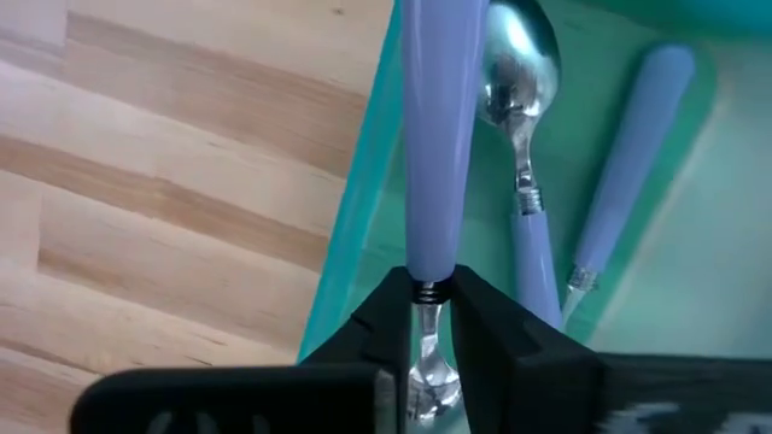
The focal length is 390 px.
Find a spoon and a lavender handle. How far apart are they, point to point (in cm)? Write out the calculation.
Spoon: at (521, 60), depth ≈ 14.0 cm
Lavender handle: at (534, 270), depth ≈ 15.8 cm
Offset in the image plane ≈ 7.9 cm
Depth offset = 15.8 - 14.0 = 1.8 cm
Total distance = √(offset in the image plane² + depth offset²) = √(7.9² + 1.8²) = 8.1 cm
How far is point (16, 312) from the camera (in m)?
0.188
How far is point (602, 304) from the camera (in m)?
0.172
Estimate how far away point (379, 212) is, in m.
0.166
